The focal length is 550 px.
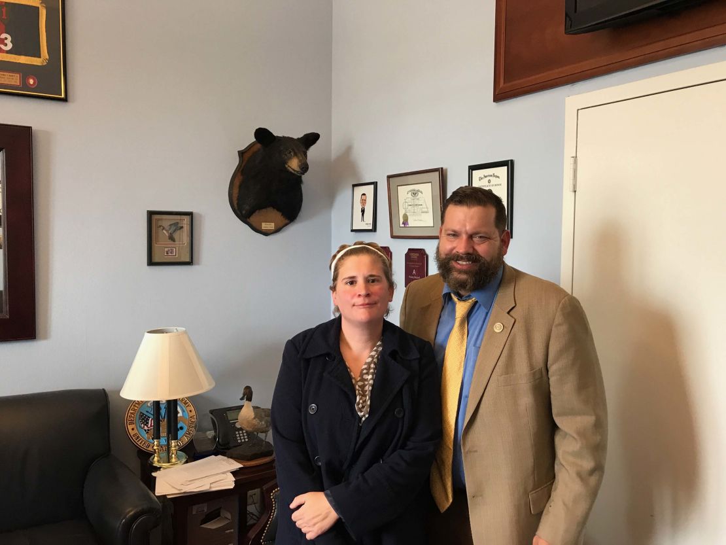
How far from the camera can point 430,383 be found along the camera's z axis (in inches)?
58.3

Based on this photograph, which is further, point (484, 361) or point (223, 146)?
point (223, 146)

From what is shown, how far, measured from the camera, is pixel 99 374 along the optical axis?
248cm

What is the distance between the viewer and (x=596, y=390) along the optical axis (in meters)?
1.36

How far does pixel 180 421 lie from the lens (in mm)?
2457

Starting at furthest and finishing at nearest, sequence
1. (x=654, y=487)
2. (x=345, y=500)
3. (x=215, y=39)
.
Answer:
(x=215, y=39) > (x=654, y=487) > (x=345, y=500)

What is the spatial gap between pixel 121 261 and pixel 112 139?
21.6 inches

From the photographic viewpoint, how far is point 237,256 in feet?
9.22

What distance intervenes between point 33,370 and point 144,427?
52 cm

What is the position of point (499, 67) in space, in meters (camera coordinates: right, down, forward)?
(0.51, -0.76, 2.06)

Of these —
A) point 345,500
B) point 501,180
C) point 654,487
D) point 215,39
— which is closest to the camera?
point 345,500

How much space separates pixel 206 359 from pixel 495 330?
174 cm

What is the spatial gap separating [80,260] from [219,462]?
1065 mm

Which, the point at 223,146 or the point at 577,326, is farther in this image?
the point at 223,146

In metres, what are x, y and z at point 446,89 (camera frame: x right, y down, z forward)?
(0.35, -0.77, 2.32)

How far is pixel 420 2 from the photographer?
2.43 meters

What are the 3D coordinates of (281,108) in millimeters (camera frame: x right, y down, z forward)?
(-428, -863, 2904)

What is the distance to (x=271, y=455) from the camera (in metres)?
2.40

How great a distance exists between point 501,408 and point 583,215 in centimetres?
74

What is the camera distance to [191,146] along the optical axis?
265 centimetres

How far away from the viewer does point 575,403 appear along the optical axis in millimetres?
1339

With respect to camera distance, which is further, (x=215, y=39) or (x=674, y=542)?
(x=215, y=39)

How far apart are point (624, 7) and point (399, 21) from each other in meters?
1.24
